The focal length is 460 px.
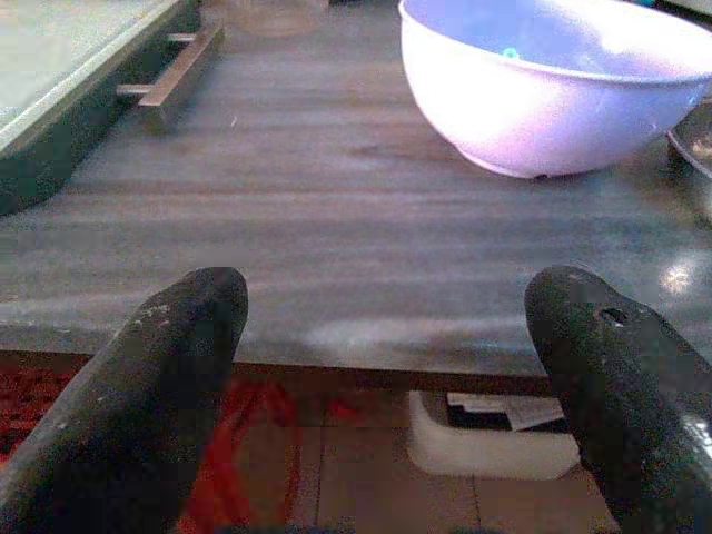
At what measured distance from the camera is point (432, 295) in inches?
6.42

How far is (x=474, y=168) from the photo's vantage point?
224 millimetres

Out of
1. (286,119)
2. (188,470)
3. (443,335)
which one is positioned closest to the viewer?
(188,470)

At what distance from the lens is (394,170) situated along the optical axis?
0.219 metres

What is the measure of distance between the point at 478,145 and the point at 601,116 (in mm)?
50

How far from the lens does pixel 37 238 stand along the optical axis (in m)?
0.172

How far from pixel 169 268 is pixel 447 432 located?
1.983 ft

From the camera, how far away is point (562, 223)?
19.8 cm

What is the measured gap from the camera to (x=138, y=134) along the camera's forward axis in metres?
0.229

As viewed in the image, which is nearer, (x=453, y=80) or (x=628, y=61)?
(x=453, y=80)

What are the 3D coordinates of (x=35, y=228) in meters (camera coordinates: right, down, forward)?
(-0.129, -0.016, 0.176)

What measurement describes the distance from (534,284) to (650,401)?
1.60 inches

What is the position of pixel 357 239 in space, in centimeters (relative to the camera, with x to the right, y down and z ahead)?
(-0.1, -1.2, 18.2)

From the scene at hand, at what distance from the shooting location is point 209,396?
0.078 meters

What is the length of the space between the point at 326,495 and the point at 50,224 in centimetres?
71.9

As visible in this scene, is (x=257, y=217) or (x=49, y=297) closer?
(x=49, y=297)

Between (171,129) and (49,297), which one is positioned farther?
(171,129)

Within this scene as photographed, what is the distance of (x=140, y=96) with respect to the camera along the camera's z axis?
23.6cm

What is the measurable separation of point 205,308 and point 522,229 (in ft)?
0.494

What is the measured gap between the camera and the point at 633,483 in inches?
2.53

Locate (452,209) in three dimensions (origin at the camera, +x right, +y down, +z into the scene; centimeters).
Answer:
(4.0, -2.6, 19.9)

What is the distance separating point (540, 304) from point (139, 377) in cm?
7.7

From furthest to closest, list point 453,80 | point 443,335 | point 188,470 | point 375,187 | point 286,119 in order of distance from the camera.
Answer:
point 286,119, point 375,187, point 453,80, point 443,335, point 188,470
